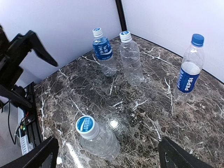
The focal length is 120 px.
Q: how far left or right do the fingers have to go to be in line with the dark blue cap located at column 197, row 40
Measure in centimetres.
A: Right by 19.2 cm.
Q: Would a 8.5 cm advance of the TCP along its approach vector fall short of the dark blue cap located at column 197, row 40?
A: Yep.
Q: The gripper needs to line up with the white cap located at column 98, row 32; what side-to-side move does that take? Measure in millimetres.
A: Left by 37 mm.
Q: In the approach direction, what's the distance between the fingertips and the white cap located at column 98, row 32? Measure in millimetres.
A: 356 mm.
